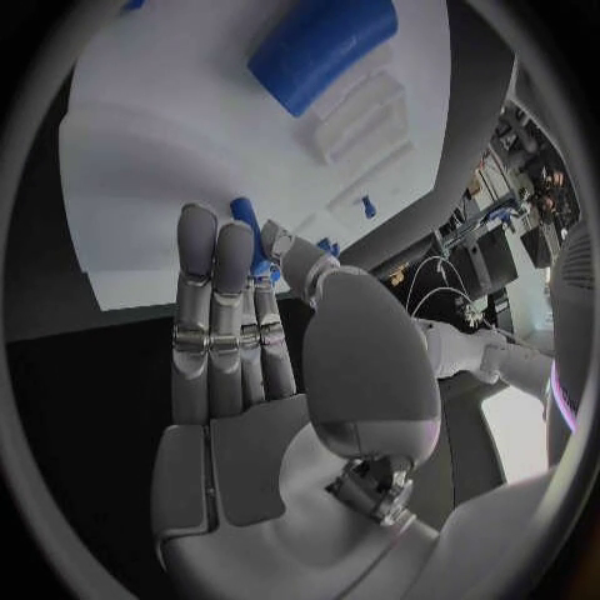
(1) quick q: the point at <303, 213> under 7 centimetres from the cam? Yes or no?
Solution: no
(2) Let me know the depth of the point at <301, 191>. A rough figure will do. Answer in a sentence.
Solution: Its depth is about 14 centimetres.
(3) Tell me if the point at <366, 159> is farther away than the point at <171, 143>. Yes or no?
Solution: yes
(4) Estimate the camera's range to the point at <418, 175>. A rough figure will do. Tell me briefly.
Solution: 17 centimetres, roughly.
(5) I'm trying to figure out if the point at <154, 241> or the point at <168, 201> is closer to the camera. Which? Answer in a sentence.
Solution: The point at <168, 201> is the nearer one.
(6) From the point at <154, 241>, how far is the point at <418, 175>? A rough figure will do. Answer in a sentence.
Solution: I get 31 centimetres.
